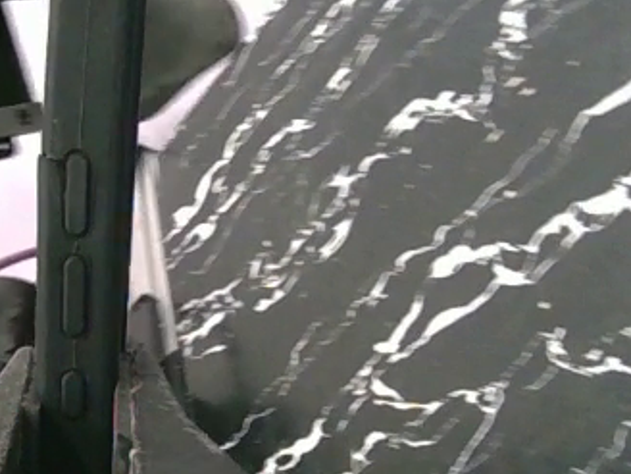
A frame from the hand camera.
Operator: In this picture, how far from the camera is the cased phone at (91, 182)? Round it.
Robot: The cased phone at (91, 182) has a depth from the camera of 4 inches.
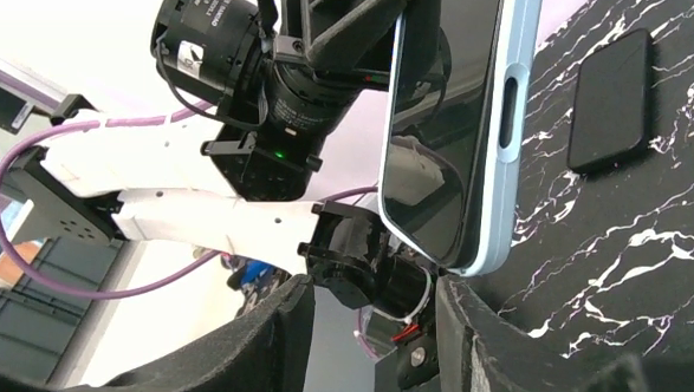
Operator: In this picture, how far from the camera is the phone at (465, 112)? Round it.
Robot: The phone at (465, 112) has a depth from the camera of 6 inches.
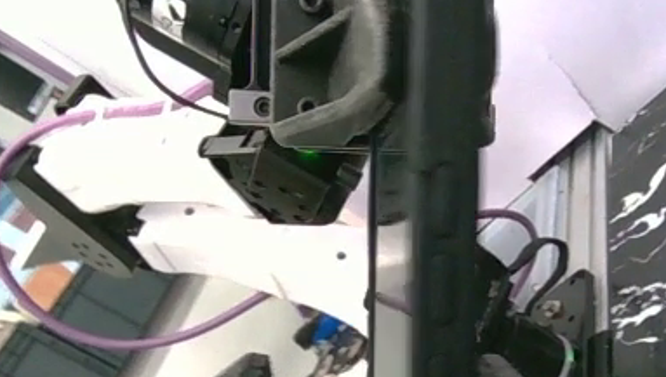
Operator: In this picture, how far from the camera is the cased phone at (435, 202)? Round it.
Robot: The cased phone at (435, 202) has a depth from the camera of 5 inches.
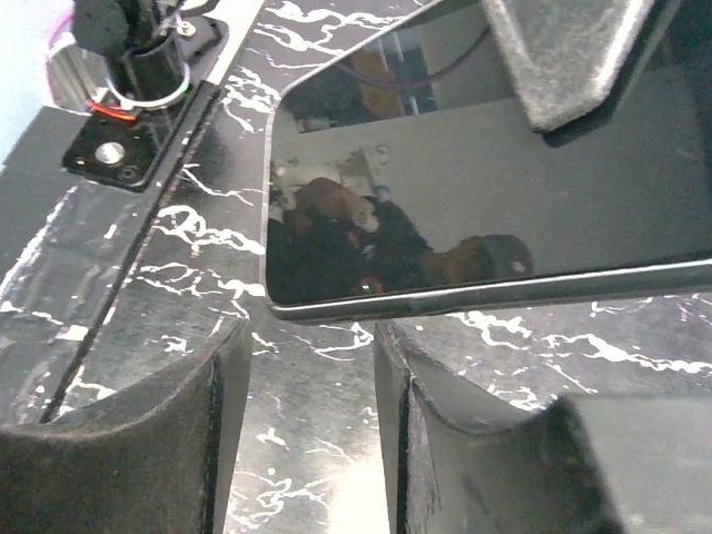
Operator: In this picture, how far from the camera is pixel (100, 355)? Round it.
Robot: Pixel (100, 355) has a depth from the camera of 12 inches.
